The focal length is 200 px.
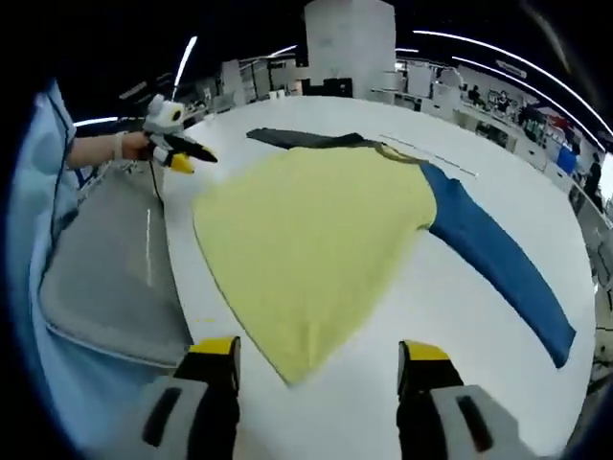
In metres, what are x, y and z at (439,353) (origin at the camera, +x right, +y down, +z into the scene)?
(0.062, 0.054, 0.079)

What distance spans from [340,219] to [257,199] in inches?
5.63

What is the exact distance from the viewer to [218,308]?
0.626ft

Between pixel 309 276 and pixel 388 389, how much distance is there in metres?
0.134

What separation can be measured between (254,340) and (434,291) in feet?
0.607

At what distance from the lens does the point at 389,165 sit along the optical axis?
13.69 inches

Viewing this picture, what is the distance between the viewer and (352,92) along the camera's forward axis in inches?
84.66

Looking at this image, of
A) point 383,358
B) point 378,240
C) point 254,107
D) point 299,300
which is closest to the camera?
point 383,358

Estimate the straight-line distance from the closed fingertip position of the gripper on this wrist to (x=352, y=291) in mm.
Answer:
67

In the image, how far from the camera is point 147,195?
1.074 feet

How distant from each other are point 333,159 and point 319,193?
11.8cm

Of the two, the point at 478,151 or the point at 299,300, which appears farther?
the point at 478,151

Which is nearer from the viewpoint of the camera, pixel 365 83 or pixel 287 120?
pixel 287 120

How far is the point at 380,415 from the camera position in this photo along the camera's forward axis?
0.112 metres

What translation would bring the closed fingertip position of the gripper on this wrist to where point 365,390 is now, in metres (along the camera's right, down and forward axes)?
(0.027, 0.060, 0.002)

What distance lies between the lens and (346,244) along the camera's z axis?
0.230m

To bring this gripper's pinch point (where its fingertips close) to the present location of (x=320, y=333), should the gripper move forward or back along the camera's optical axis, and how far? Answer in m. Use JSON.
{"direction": "forward", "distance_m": 0.039}

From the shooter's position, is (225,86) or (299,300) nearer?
(299,300)

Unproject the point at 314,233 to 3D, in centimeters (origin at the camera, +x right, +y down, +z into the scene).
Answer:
(-0.4, -1.6, 24.7)

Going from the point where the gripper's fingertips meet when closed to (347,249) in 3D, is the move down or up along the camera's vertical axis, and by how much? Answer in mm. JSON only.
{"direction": "up", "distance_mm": 52}

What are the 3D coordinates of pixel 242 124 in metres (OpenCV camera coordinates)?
(-0.345, -0.565, 0.758)

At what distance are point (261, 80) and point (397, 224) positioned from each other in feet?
20.915

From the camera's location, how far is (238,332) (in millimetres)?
172

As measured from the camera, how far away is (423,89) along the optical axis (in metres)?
1.566

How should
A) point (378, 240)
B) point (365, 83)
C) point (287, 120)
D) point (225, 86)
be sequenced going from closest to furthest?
point (378, 240), point (287, 120), point (365, 83), point (225, 86)

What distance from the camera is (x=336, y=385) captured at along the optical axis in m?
0.135

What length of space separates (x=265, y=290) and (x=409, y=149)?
0.452 m
